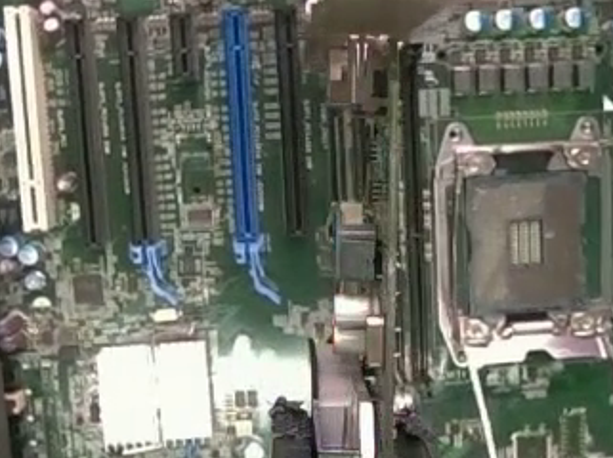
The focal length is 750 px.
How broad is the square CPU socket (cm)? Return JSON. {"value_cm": 4.8}
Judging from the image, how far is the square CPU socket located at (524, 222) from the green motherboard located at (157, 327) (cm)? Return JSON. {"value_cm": 15.8}
